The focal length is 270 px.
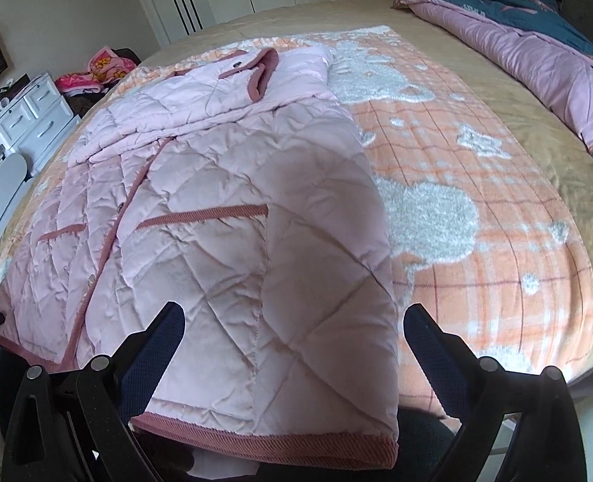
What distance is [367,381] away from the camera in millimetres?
123

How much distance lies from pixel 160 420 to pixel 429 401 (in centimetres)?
18.1

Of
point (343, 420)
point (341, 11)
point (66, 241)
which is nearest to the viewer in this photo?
point (343, 420)

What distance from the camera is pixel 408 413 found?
13.5 centimetres

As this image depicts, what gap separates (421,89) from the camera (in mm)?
336

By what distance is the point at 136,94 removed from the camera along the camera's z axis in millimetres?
413

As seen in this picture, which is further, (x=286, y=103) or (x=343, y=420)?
(x=286, y=103)

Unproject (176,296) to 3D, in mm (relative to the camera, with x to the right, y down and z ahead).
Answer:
(-87, 41, 183)

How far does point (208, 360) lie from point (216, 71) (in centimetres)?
40.2

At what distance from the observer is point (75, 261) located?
237 mm

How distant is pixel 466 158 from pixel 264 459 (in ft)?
1.019

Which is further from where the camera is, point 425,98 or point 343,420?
point 425,98

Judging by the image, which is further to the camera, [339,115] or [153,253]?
[339,115]

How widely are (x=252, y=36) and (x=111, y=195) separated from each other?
0.844 m

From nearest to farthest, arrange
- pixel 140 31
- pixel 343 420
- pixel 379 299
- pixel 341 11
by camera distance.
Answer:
pixel 343 420 < pixel 379 299 < pixel 341 11 < pixel 140 31

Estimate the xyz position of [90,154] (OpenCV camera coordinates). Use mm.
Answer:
(-371, -150, 365)

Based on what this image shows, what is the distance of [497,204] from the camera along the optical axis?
0.194 metres

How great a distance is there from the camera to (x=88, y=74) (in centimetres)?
132.5

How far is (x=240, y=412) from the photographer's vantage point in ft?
0.428

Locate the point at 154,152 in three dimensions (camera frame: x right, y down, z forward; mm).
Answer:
(-208, -128, 343)

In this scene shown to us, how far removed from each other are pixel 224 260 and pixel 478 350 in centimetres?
19.5

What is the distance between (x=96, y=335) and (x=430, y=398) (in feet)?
0.852

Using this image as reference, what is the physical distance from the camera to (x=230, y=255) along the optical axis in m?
0.197
